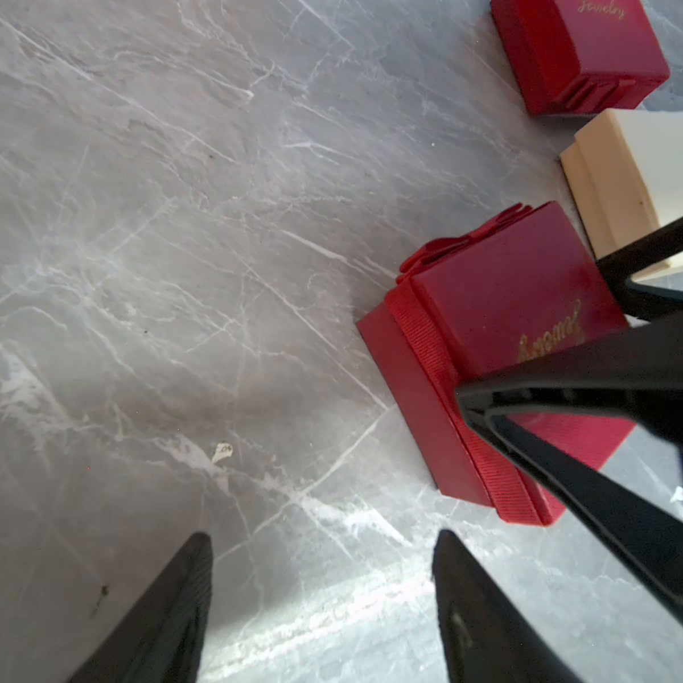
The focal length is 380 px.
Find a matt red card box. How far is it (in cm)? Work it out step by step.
Pixel: (585, 55)
Endpoints: (508, 57), (663, 57)
Apparent size = 663 - 508 = 155 px
Real size ≈ 9.2 cm
Depth = focal length · real size / apparent size = 380 · 9.2 / 155 = 22.6 cm
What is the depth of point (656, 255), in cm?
13.7
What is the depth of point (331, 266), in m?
0.176
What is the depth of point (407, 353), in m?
0.138
